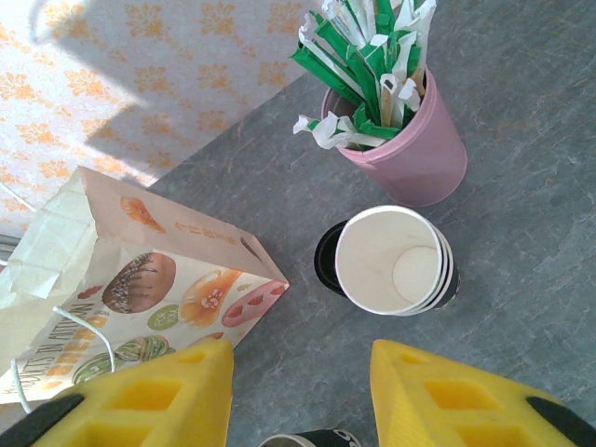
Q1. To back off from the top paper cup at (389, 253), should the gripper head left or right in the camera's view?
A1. Left.

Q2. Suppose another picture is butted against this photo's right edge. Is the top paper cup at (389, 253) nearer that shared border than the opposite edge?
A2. Yes.

